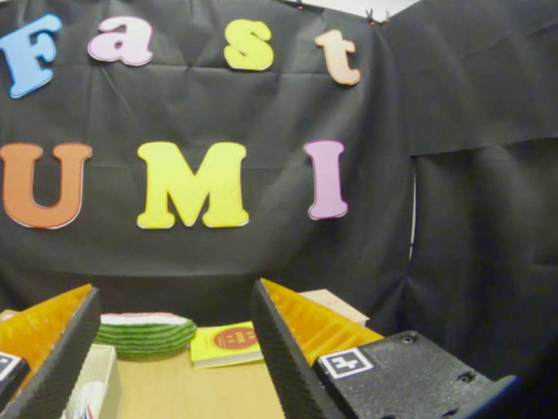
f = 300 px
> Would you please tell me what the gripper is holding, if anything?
The gripper does not appear to be holding anything.
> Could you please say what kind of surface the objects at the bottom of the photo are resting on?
A light brown tabletop
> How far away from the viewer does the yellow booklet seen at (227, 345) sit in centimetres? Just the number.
73.1
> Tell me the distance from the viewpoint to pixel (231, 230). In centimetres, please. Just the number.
96.6
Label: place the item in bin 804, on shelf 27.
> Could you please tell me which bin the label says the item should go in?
The label says the item should go in bin 804.
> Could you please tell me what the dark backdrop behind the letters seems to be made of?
Black fabric or plastic sheeting
